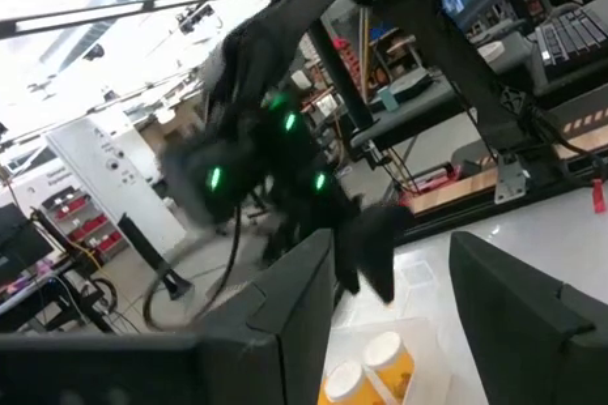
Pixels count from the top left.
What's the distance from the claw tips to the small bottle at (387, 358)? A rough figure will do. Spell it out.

Thirty-six centimetres.

